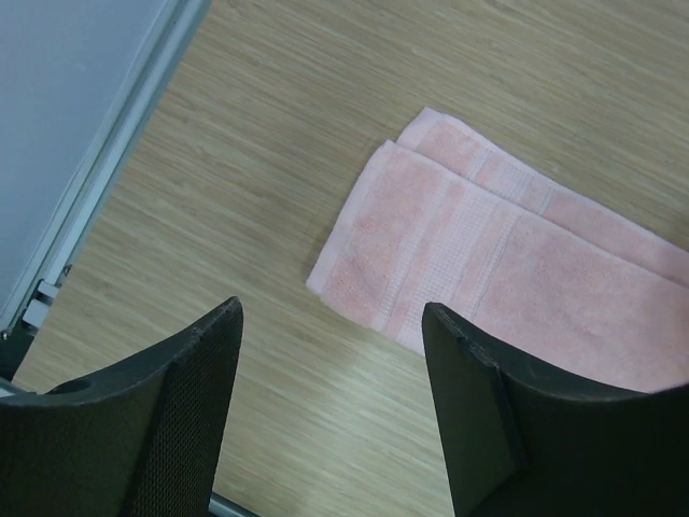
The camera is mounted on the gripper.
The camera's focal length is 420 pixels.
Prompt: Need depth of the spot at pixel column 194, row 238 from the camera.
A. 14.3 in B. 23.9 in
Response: A

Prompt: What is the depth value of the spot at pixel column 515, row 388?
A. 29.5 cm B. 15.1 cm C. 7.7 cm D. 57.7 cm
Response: C

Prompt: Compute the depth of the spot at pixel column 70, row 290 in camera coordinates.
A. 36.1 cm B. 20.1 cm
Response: A

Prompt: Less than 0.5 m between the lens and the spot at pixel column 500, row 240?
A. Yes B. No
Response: A

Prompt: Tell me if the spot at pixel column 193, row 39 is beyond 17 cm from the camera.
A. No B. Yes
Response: B

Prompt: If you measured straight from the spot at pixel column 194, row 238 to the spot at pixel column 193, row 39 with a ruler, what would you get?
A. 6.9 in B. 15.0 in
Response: A

